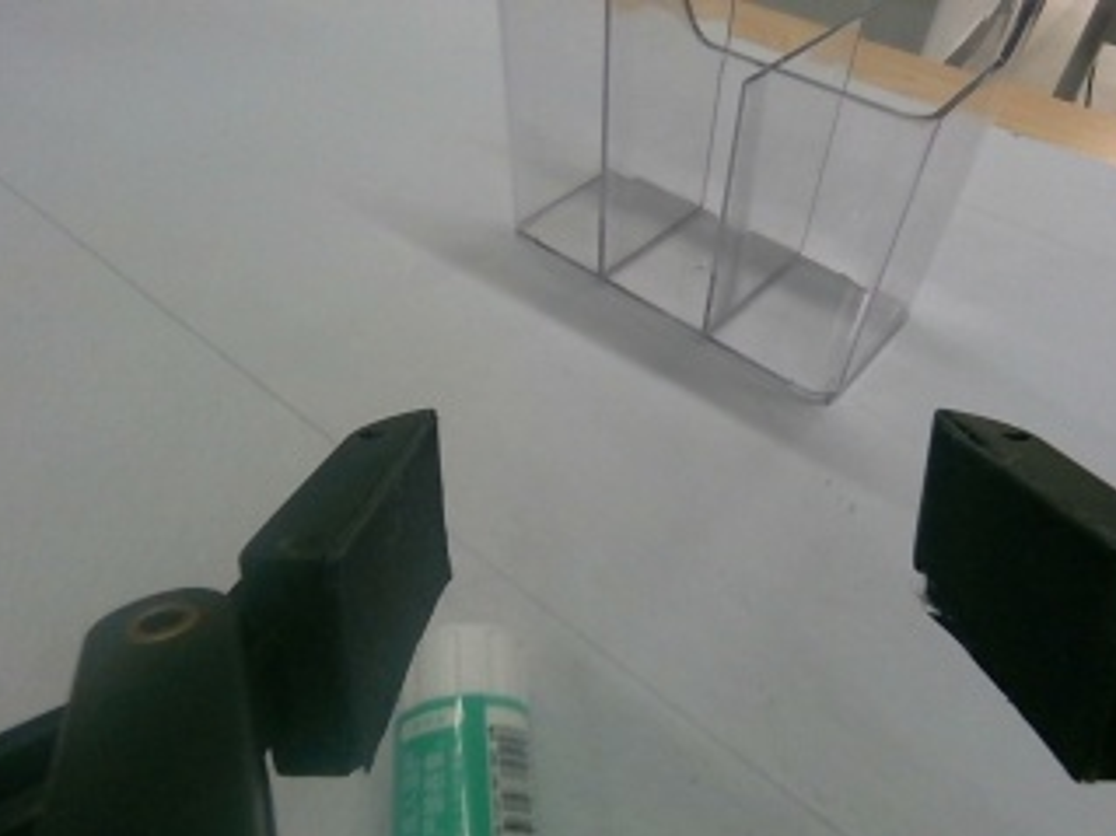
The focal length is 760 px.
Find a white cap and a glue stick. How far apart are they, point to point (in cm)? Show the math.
White cap: at (470, 662), depth ≈ 14.1 cm
Glue stick: at (463, 785), depth ≈ 12.6 cm
Offset across the image ≈ 1.6 cm
Depth offset = 14.1 − 12.6 = 1.5 cm
Distance = √(offset across the image² + depth offset²) = √(1.6² + 1.5²) = 2.2 cm
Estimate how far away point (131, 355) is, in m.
0.223
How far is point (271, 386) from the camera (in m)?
0.217
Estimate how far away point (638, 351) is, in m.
0.232
